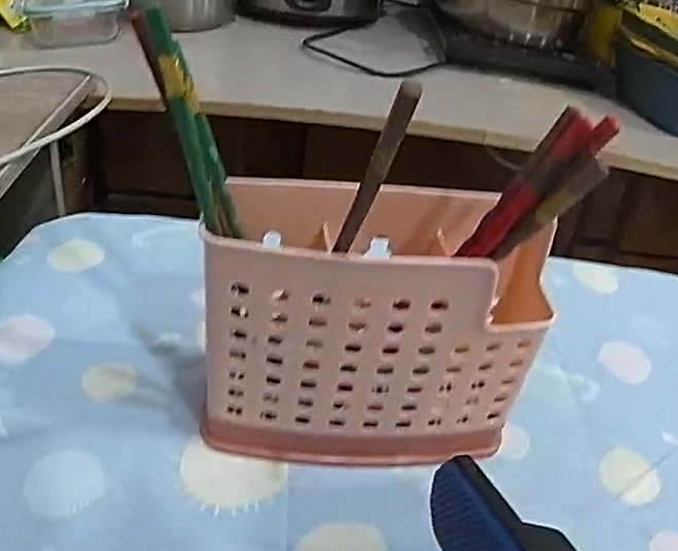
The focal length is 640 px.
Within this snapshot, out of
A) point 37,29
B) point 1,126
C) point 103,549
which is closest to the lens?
point 103,549

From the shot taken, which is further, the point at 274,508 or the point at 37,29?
the point at 37,29

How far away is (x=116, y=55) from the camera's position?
774mm

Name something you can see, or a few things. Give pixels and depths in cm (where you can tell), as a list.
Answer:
- green patterned chopsticks (189, 128): 25.4 cm
- pink perforated plastic utensil holder (365, 340): 30.8 cm
- single brown wooden stick (380, 164)

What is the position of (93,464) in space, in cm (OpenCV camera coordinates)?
(-13.6, 10.9, 33.1)

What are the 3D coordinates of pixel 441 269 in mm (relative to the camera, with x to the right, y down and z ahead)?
(47, -3, 285)

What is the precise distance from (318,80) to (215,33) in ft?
0.745

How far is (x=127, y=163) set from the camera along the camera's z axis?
32.76 inches

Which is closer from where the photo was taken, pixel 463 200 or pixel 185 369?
pixel 463 200

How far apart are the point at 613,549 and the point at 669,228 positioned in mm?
721

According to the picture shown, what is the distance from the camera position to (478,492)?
103 mm

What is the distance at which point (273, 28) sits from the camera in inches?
36.66

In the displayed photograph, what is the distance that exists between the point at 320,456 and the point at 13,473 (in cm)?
17.8

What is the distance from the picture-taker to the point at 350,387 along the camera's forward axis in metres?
0.332

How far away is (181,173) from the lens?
84.6 cm

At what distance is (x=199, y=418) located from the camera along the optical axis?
37.3 cm

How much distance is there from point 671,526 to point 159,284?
406 mm

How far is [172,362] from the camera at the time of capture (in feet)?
1.331
